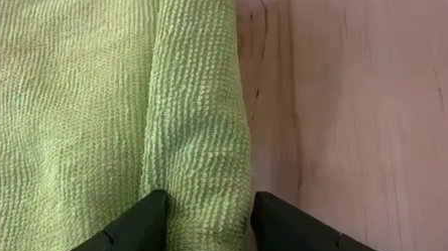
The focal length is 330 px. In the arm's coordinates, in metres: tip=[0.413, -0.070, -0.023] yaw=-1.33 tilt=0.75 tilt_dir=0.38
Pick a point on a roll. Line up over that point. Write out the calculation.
Roll: pixel (200, 184)
Going straight down, the gripper lands at: (217, 207)
Gap right in the image ≈ -0.004 m
Gap up in the image ≈ 0.003 m
Image right, in the arm's axes = (cos(yaw), sin(yaw)) = (cos(-1.33), sin(-1.33)) = (0.238, -0.971)
Image up, in the arm's axes = (-sin(yaw), cos(yaw)) = (0.971, 0.238)
Move = gap right · image right + gap up · image up = -0.004 · (0.238, -0.971) + 0.003 · (0.971, 0.238) = (0.002, 0.005) m
Goal = tip + move = (0.413, -0.070) + (0.002, 0.005) = (0.415, -0.065) m
Distance to move = √(0.002² + 0.005²) = 0.005 m
Lined up to begin with (within 0.02 m)? 0.005 < 0.02, so yes
